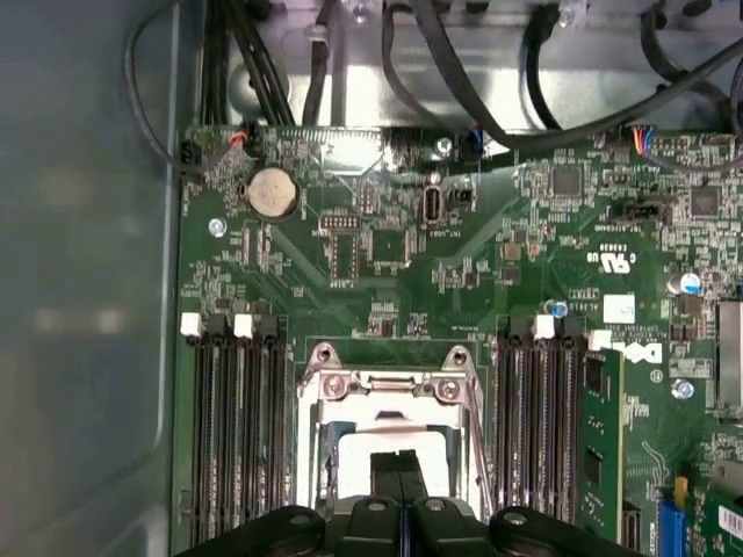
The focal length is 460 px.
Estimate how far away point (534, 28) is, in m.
0.203
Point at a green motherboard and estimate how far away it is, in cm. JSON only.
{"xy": [578, 267], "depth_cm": 19.1}
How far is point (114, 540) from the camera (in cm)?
15.5
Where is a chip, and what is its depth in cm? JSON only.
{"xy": [705, 197], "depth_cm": 19.1}
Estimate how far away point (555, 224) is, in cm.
19.2
